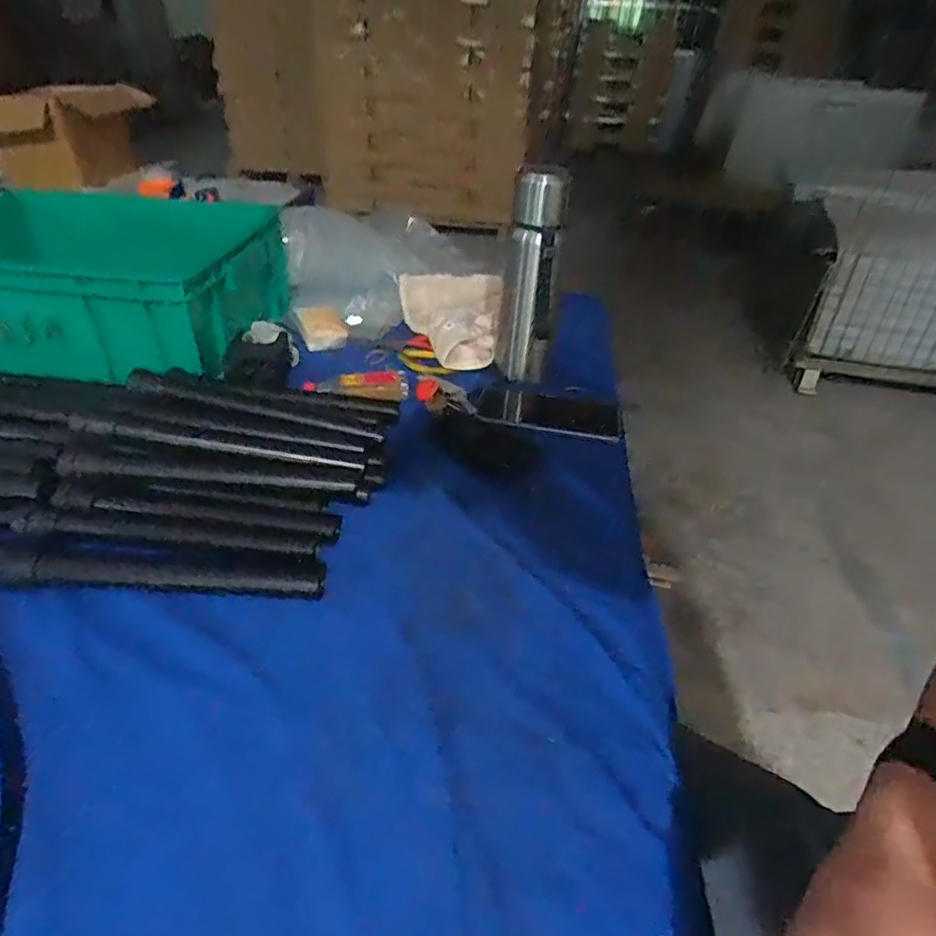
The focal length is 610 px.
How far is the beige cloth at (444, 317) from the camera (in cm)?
85.6
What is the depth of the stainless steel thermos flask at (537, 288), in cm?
72.9
